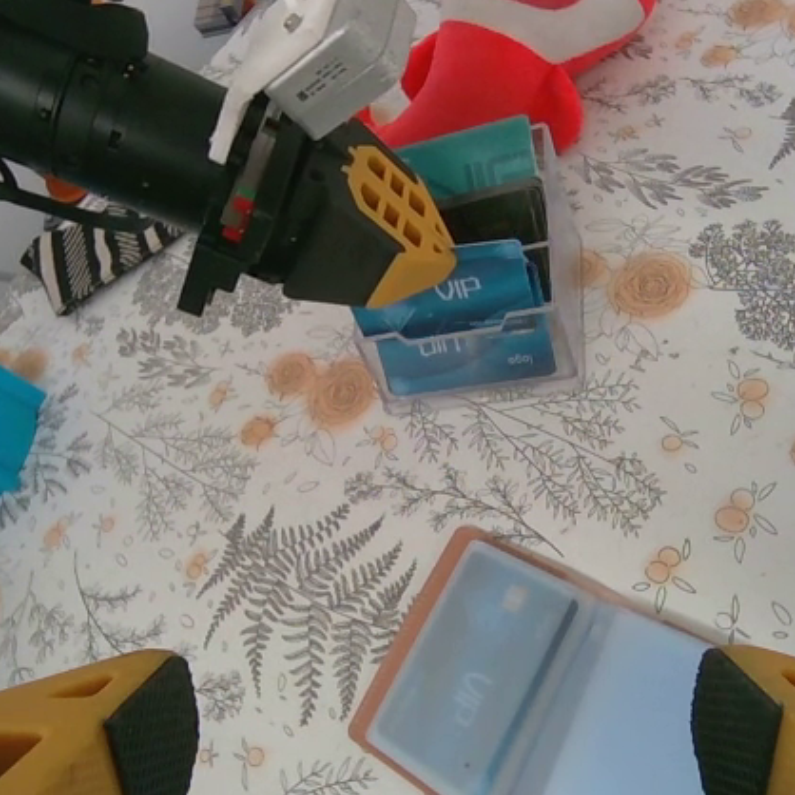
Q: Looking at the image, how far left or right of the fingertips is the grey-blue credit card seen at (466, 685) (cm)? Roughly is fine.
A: right: 1 centimetre
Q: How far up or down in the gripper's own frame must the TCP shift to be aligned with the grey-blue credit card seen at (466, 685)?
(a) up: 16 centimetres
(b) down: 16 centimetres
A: b
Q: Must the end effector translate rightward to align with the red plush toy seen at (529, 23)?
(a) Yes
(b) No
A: a
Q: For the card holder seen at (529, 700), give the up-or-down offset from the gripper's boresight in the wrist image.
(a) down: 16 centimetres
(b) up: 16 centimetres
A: a
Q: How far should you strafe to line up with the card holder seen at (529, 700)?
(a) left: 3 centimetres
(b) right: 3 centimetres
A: b
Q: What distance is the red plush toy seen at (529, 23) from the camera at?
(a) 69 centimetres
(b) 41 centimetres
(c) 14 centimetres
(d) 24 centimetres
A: b
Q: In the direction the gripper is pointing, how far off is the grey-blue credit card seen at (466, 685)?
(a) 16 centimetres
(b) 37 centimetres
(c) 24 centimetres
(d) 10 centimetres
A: a
